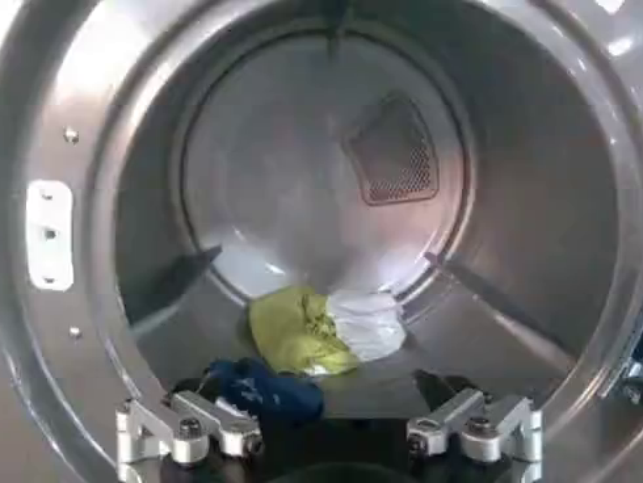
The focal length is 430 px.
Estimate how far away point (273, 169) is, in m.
0.09
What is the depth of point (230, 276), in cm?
8.9
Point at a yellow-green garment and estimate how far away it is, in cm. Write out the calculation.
Pixel: (301, 345)
Endpoints: (262, 355), (331, 320)
Size in the image = sqrt((331 - 262)**2 + (355 - 320)**2) = 77 px
Actual size ~ 1.5 cm
Distance = focal length * actual size / size in the image = 430 * 1.5 / 77 = 8.4 cm
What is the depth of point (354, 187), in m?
0.09
